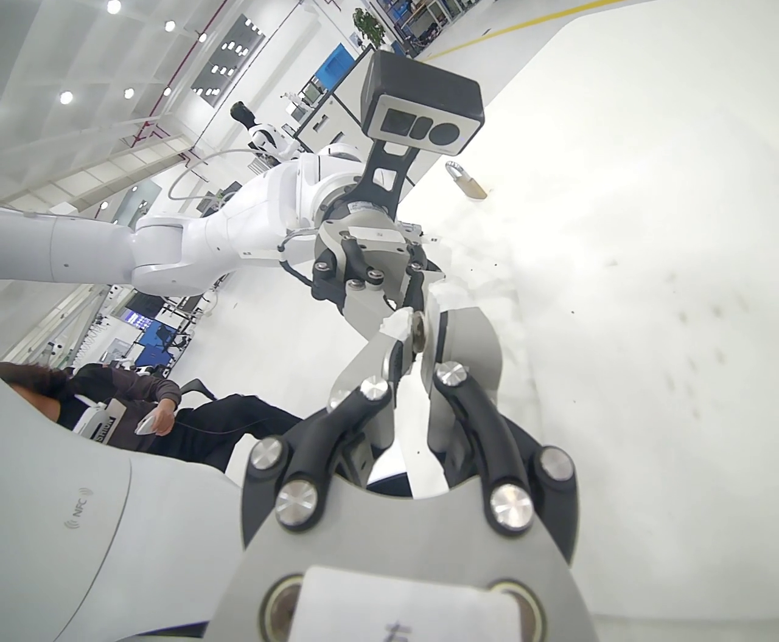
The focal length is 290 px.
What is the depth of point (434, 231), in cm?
43.7
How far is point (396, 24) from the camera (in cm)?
452.0
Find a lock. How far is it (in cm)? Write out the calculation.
Location: (464, 179)
Opposite edges: (446, 163), (482, 199)
Span in pixels = √((482 - 446)² + (199 - 163)²) = 51 px
Physical span ≈ 6.9 cm
Depth = focal length · physical span / span in pixels = 290 · 6.9 / 51 = 39.2 cm
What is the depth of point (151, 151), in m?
4.79
